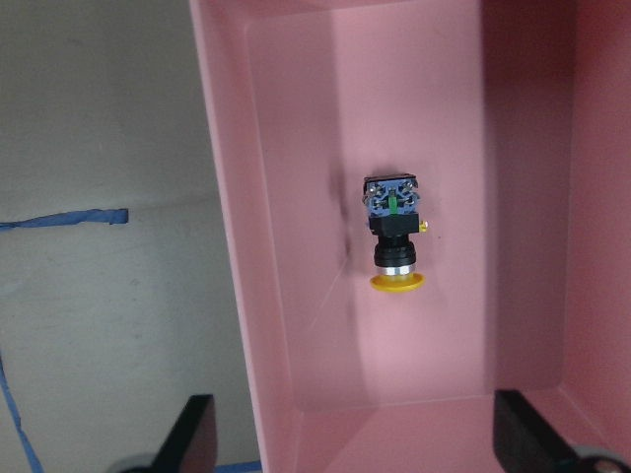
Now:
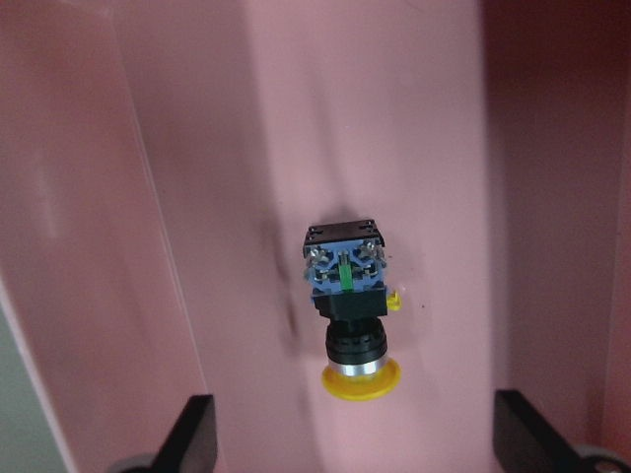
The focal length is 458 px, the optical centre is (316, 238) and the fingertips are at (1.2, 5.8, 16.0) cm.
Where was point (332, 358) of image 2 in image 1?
[378, 264]
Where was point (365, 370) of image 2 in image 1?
[401, 271]
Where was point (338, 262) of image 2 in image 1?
[388, 195]
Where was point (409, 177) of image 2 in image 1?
[433, 145]
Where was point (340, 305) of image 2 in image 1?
[388, 224]
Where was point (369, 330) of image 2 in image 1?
[406, 244]
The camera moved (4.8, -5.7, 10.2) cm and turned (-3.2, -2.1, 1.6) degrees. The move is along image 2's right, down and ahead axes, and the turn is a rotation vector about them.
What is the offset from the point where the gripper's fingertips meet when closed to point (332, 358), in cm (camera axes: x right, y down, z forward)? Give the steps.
Same point in image 1: (378, 264)
Lens distortion: small
Corrected for the turn = (378, 264) rotated by (3.2, 2.1, -1.6) degrees = (395, 236)
Parallax in y = 236 - 358 = -122 px
Pixels from centre = 236 - 238 = -2 px
Depth = (focal length * move down - pixels from centre * move ahead) / parallax = (458 * (-5.7) - (-2) * 10.2) / (-122) = (-2610.6 - (-20.4)) / (-122) = -2590.2 / (-122) = 21.2 cm
Right of the camera = (x - centre x) * depth / focal length = (332 - 316) * 21.2 / 458 = 0.7 cm
Down from the camera = (y - centre y) * depth / focal length = (358 - 238) * 21.2 / 458 = 5.6 cm
From the fingertips = (right, down, depth) - fingertips = (0.7, 5.6, 21.2) - (1.2, 5.8, 16.0) = (-0.5, -0.2, 5.2) cm
Between the fingers? no
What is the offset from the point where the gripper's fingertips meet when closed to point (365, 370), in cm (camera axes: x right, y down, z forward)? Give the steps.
Same point in image 1: (401, 271)
Lens distortion: small
Corrected for the turn = (401, 271) rotated by (3.2, 2.1, -1.6) degrees = (419, 243)
Parallax in y = 243 - 370 = -127 px
Pixels from centre = 243 - 238 = 5 px
Depth = (focal length * move down - pixels from centre * move ahead) / parallax = (458 * (-5.7) - 5 * 10.2) / (-127) = (-2610.6 - 51) / (-127) = -2661.6 / (-127) = 21.0 cm
Right of the camera = (x - centre x) * depth / focal length = (365 - 316) * 21.0 / 458 = 2.2 cm
Down from the camera = (y - centre y) * depth / focal length = (370 - 238) * 21.0 / 458 = 6.1 cm
From the fingertips = (right, down, depth) - fingertips = (2.2, 6.1, 21.0) - (1.2, 5.8, 16.0) = (1.0, 0.3, 5.0) cm
Between the fingers? no
